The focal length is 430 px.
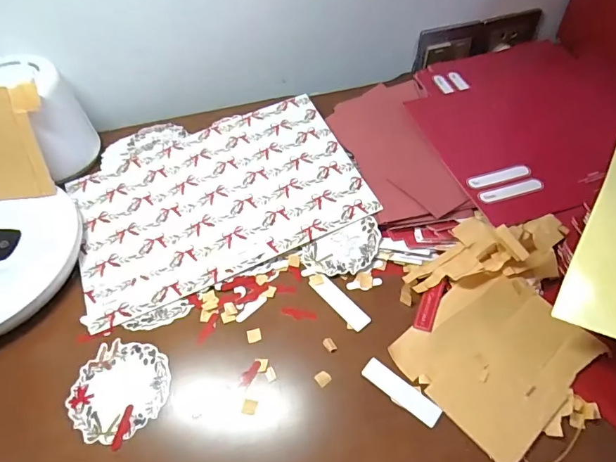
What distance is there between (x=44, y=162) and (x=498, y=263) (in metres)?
0.396

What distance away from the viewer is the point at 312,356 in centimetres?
31.7

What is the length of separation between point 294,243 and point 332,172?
0.276 ft

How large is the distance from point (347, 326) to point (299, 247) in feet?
0.267

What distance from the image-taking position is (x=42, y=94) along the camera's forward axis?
39.0 centimetres

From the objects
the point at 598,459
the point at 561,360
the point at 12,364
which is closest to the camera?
the point at 598,459

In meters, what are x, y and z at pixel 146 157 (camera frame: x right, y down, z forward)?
(-0.161, -0.074, 0.446)

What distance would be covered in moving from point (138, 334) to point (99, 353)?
0.029 meters

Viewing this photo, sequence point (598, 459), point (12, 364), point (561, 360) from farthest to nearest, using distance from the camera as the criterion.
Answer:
1. point (12, 364)
2. point (561, 360)
3. point (598, 459)

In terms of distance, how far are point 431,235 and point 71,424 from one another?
303 mm

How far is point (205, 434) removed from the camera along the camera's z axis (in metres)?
0.291

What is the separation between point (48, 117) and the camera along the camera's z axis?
399 mm

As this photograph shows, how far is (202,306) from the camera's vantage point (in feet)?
1.144

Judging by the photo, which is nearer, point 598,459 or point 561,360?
point 598,459

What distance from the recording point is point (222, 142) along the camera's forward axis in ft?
1.446

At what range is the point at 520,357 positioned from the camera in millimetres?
303

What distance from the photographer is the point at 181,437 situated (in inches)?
11.48

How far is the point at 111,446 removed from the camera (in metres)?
0.290

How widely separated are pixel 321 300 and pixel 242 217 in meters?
0.106

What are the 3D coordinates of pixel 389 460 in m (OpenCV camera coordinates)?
(0.053, 0.150, 0.272)

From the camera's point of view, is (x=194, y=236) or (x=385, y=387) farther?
(x=194, y=236)

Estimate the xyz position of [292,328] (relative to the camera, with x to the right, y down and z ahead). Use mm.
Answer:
(-12, 76, 332)

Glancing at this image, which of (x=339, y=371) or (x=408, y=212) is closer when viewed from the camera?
(x=339, y=371)
